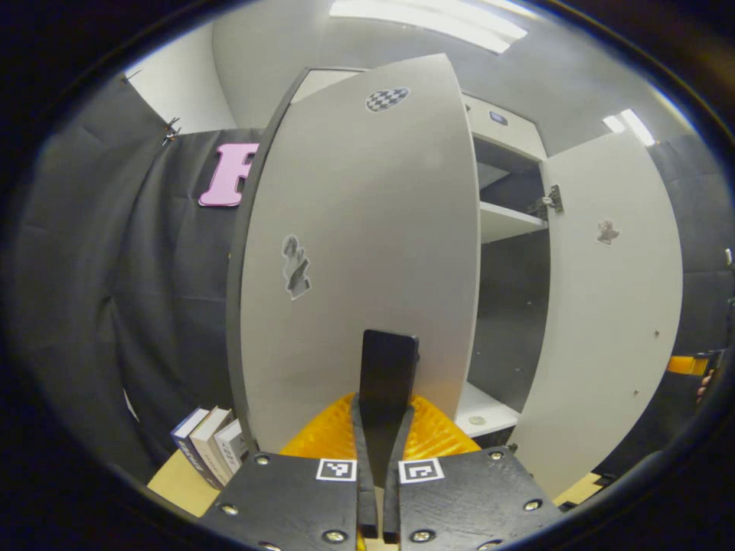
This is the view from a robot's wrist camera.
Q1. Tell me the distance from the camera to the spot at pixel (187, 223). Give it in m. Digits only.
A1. 0.330

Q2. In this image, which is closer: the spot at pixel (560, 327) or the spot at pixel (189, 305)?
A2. spot at pixel (560, 327)

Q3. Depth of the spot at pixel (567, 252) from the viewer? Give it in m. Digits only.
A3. 0.169

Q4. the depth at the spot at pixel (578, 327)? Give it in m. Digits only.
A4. 0.148

